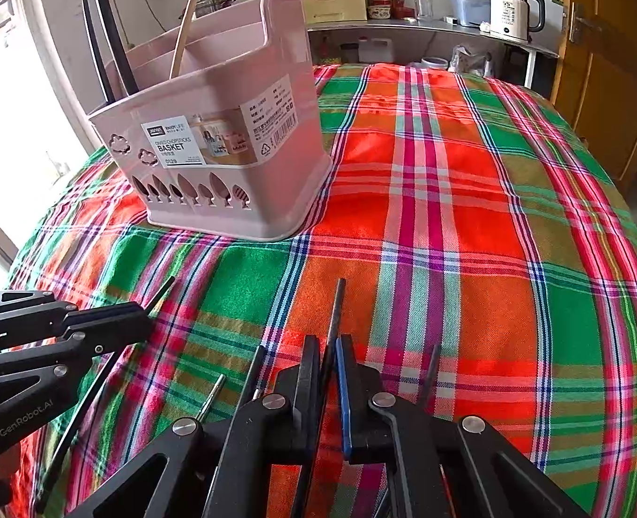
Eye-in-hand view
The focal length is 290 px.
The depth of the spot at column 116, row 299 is 17 centimeters.
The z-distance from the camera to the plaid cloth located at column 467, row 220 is 16 centimeters.
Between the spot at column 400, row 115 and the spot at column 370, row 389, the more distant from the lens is the spot at column 400, row 115.
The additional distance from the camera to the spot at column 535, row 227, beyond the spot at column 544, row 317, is 4 centimeters.
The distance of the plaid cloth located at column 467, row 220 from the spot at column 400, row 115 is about 16 centimeters.
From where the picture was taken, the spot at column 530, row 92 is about 31 centimeters away.
